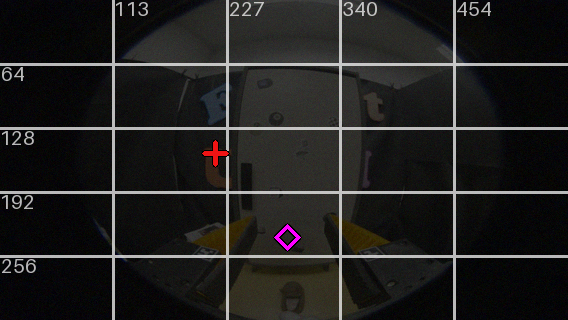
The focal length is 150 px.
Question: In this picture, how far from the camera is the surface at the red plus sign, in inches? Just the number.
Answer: 36.0

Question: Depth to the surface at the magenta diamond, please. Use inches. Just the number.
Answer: 17.0

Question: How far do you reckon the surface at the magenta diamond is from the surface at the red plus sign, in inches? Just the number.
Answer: 31.0

